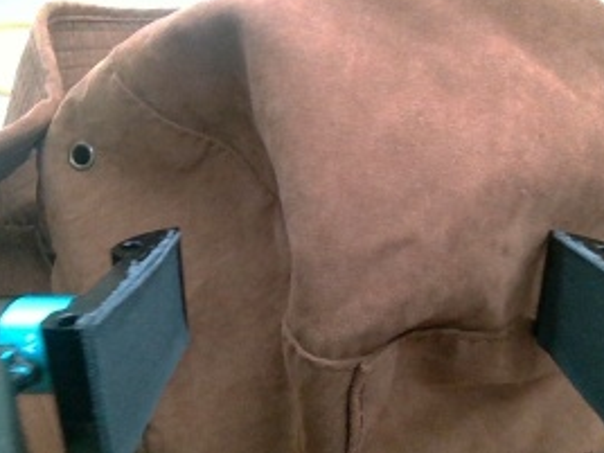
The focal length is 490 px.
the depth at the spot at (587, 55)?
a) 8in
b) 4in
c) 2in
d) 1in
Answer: b
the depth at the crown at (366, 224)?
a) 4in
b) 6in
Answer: a
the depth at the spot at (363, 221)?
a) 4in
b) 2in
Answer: a
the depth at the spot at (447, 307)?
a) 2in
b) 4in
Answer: b
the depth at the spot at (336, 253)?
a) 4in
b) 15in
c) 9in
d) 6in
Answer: a
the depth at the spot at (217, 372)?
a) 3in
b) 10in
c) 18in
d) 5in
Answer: d
